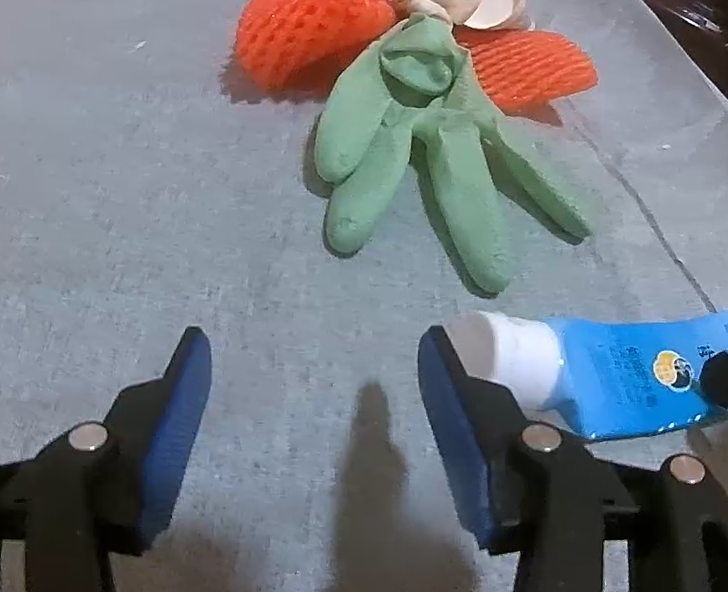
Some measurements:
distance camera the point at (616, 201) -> About 0.224 meters
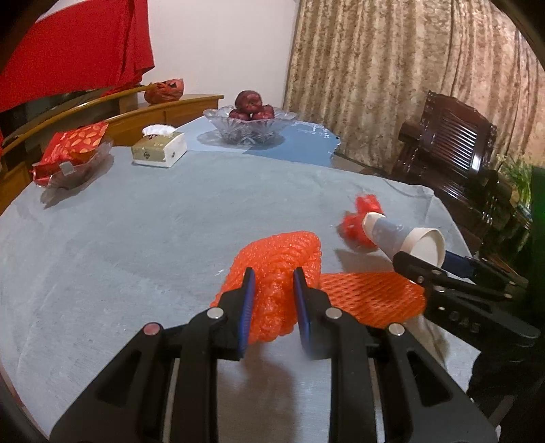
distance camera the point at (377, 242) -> About 0.192 meters
